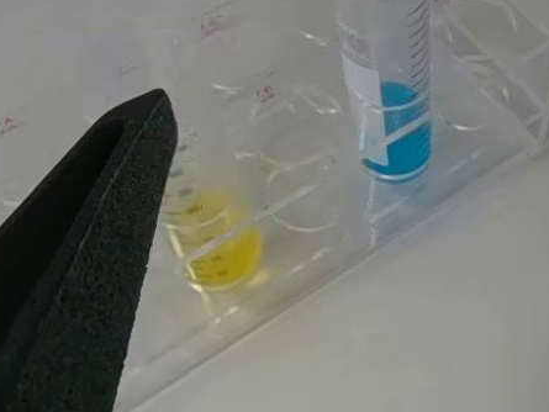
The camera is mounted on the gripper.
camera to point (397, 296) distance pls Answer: Close to 30.7 cm.
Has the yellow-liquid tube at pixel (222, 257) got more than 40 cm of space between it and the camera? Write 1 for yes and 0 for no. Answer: 0
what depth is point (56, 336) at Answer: Somewhere near 8.6 cm.
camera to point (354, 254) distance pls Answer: About 31.8 cm.
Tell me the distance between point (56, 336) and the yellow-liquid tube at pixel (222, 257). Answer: Looks like 19.8 cm.
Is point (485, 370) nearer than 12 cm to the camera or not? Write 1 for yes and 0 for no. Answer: 0
